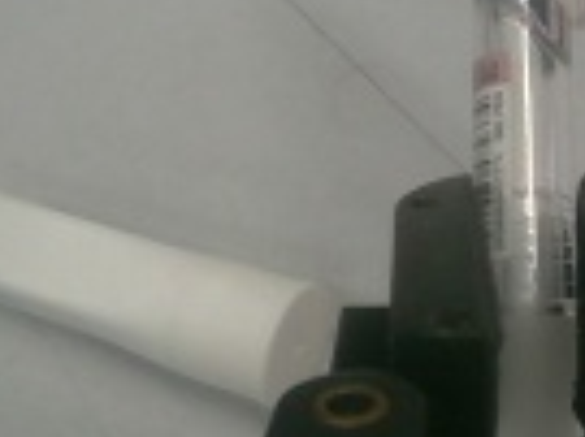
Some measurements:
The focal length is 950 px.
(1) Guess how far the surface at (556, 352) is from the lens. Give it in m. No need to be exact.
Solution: 0.09 m.
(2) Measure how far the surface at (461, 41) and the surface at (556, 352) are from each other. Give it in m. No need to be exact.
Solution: 0.14 m.
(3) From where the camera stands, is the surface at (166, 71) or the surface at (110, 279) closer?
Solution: The surface at (110, 279).
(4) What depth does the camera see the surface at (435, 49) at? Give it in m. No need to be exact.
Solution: 0.22 m.
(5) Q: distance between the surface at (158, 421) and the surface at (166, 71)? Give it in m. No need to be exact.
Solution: 0.09 m.
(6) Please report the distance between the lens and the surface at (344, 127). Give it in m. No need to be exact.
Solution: 0.22 m.
